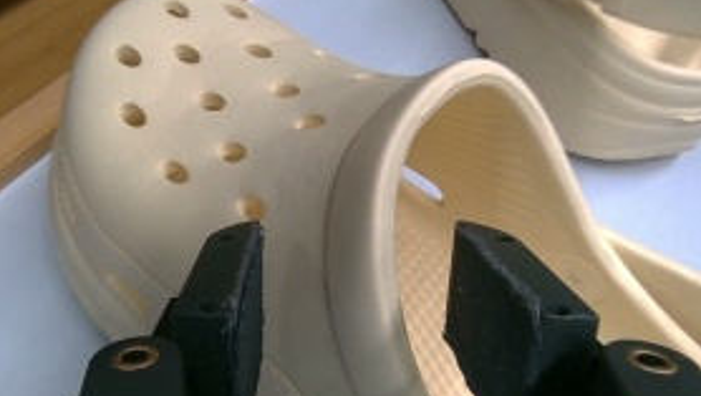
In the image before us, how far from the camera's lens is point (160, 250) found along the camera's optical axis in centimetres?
12.8

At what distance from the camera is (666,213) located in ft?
0.83

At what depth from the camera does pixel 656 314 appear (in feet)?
0.58

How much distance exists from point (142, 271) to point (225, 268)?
56 mm

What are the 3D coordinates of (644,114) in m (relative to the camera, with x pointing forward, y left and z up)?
(0.247, -0.126, 0.035)

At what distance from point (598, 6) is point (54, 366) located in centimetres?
24.2

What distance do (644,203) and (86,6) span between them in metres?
0.28

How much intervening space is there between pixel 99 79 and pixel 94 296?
0.07 meters

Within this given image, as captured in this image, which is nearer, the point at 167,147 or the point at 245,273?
the point at 245,273

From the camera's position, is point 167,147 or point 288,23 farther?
point 288,23

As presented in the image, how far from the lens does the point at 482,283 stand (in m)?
0.09

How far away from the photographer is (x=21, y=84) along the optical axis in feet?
0.73

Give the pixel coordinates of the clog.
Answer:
(205, 117)

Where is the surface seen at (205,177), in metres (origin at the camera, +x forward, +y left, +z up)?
(0.140, 0.038, 0.005)

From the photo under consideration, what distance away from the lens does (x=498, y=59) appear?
28.4 cm

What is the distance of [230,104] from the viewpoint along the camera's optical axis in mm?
162

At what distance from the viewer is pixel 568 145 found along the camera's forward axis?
0.26 m

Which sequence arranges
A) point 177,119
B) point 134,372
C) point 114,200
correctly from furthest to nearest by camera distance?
point 177,119, point 114,200, point 134,372
